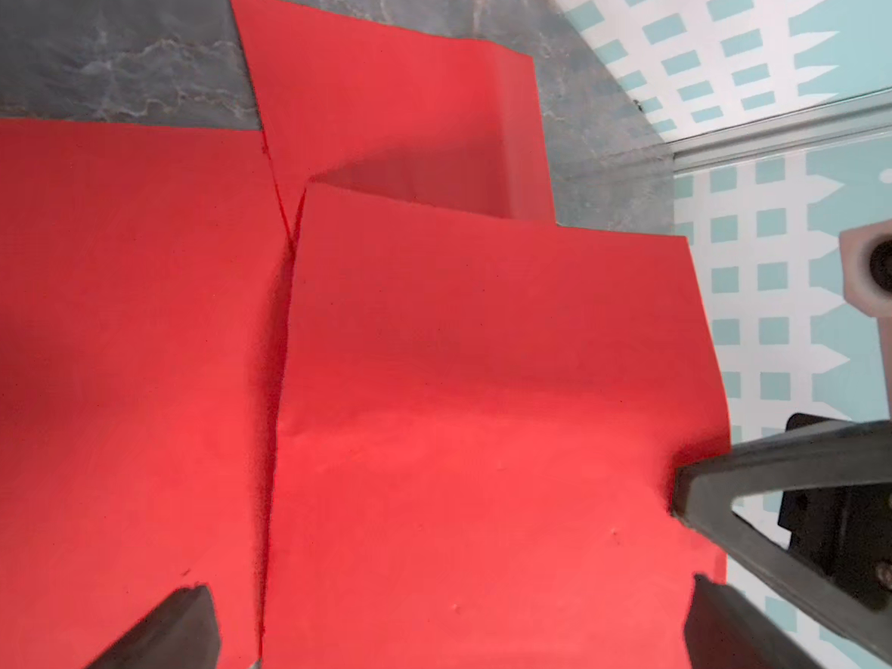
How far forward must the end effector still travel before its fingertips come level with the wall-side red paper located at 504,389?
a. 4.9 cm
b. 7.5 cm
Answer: b.
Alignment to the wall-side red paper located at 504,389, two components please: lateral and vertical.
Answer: 2.0 cm right and 0.0 cm up
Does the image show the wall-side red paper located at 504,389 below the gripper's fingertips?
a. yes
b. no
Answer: b.
